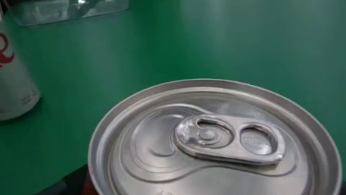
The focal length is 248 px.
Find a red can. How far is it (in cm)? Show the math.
Pixel: (212, 166)
Edge pixels: (88, 164), (341, 164)
Size in the image = 341 − 88 = 253 px
Actual size ≈ 6.8 cm
Depth = focal length × actual size / size in the image = 248 × 6.8 / 253 = 6.7 cm
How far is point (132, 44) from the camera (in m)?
0.382
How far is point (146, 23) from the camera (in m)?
0.421
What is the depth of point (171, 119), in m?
0.078
